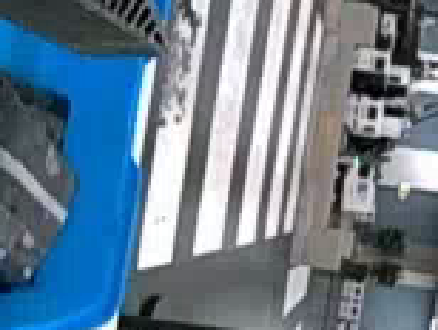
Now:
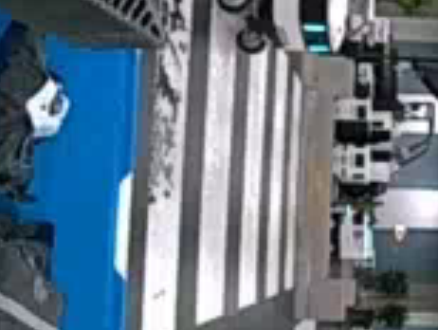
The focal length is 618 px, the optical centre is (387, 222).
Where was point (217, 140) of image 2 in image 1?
[233, 72]
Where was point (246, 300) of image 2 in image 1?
[244, 237]
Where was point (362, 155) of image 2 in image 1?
[375, 108]
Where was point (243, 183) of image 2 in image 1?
[254, 120]
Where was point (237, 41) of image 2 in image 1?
out of view
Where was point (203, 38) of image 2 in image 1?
out of view
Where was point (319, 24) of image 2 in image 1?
out of view
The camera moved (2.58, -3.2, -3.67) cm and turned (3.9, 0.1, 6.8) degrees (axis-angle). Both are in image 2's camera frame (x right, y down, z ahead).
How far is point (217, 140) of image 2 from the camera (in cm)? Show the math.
Same point in image 1: (233, 72)
Lens distortion: small
Corrected for the turn = (233, 72) rotated by (-3.9, -0.1, -6.8) degrees = (220, 135)
Parallax in y = 135 - 140 = -5 px, too small to triangulate
Estimated depth ≈ 365.3 cm
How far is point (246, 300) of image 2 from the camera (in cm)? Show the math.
Same point in image 1: (244, 237)
Lens distortion: small
Corrected for the turn = (244, 237) rotated by (-3.9, -0.1, -6.8) degrees = (247, 296)
Parallax in y = 296 - 300 = -4 px, too small to triangulate
Estimated depth ≈ 450.7 cm
